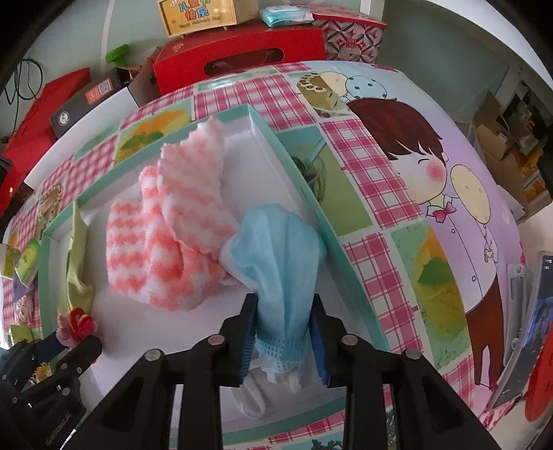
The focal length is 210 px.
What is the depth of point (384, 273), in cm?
13.3
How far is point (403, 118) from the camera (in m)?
0.181
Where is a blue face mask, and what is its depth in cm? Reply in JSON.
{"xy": [280, 260], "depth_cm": 9.7}
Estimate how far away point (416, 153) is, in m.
0.164
